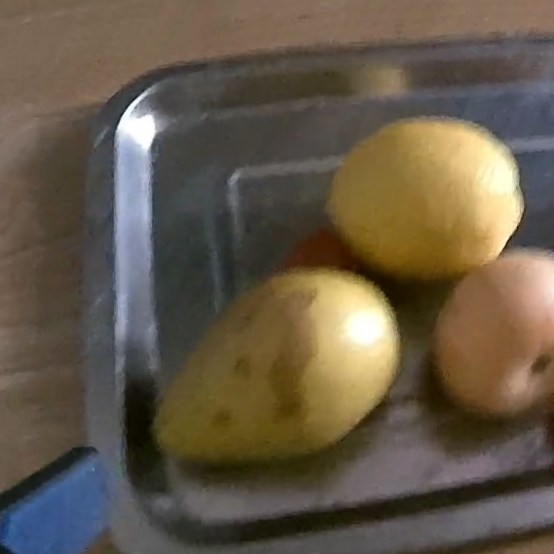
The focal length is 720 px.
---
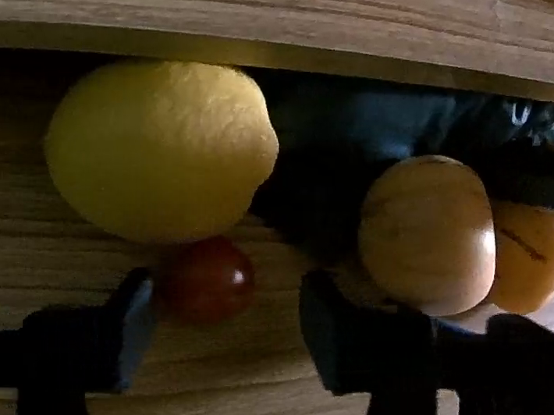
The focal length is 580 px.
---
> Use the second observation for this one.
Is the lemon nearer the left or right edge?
Left.
